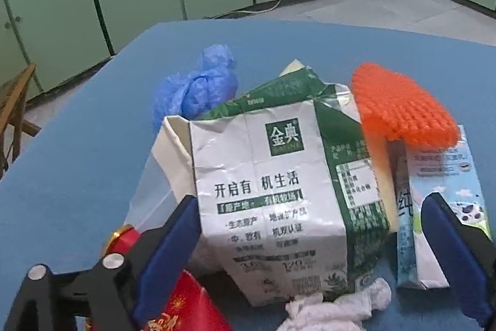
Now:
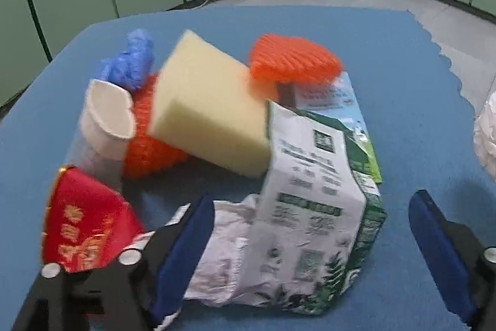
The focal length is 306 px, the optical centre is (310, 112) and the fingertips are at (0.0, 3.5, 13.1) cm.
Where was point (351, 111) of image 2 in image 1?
[469, 180]
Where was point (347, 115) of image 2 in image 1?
[464, 186]
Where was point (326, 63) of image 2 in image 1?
[445, 129]
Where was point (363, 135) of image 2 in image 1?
[482, 214]
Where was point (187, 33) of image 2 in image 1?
[287, 67]
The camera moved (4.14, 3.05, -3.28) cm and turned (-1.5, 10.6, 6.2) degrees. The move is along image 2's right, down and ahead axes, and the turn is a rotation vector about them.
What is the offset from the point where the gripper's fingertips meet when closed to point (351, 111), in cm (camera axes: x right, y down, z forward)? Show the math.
In image 1: (469, 180)
Lens distortion: too large to triangulate
Depth ~ 22.2 cm
Right of the camera = (x - centre x) * depth / focal length = (351 - 310) * 22.2 / 306 = 3.0 cm
Down from the camera = (y - centre y) * depth / focal length = (111 - 112) * 22.2 / 306 = -0.1 cm
Offset = (right, down, depth) - fingertips = (3.0, -0.1, 22.2) - (0.0, 3.5, 13.1) = (3.0, -3.6, 9.1) cm
Between the fingers? no
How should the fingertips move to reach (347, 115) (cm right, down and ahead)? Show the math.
In image 1: (464, 186)
Lens distortion: too large to triangulate
Depth ~ 21.8 cm
Right of the camera = (x - centre x) * depth / focal length = (347 - 310) * 21.8 / 306 = 2.6 cm
Down from the camera = (y - centre y) * depth / focal length = (115 - 112) * 21.8 / 306 = 0.2 cm
Offset = (right, down, depth) - fingertips = (2.6, 0.2, 21.8) - (0.0, 3.5, 13.1) = (2.6, -3.3, 8.7) cm
Between the fingers? no
